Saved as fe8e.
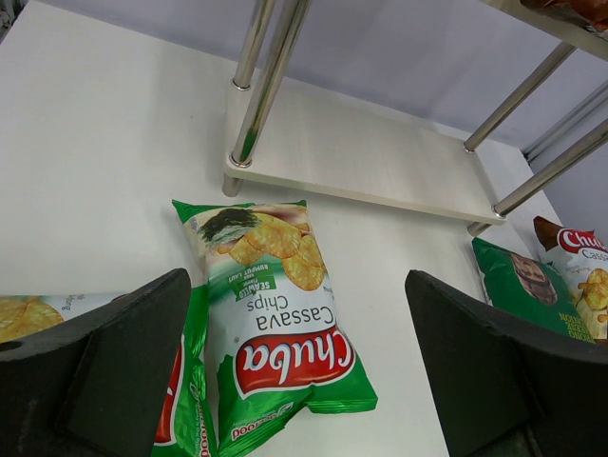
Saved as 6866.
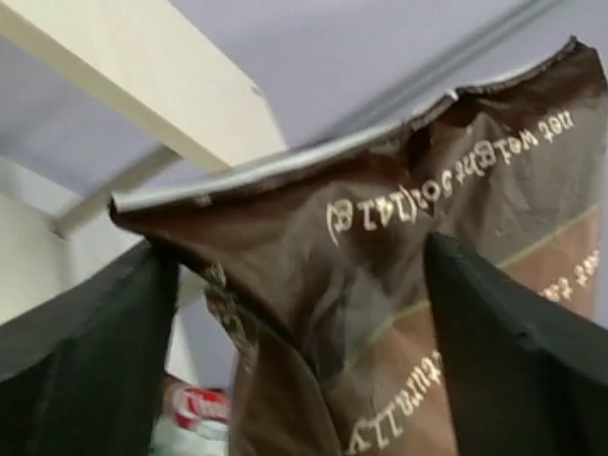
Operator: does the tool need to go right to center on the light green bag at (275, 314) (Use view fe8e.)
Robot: no
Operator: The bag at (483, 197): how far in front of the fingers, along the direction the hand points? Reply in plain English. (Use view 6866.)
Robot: Something like 15 millimetres.
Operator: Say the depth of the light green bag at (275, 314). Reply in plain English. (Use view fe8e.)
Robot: The camera is 362 millimetres from the light green bag at (275, 314).
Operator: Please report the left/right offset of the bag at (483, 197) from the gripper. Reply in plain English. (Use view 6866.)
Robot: Should be 41 millimetres right.
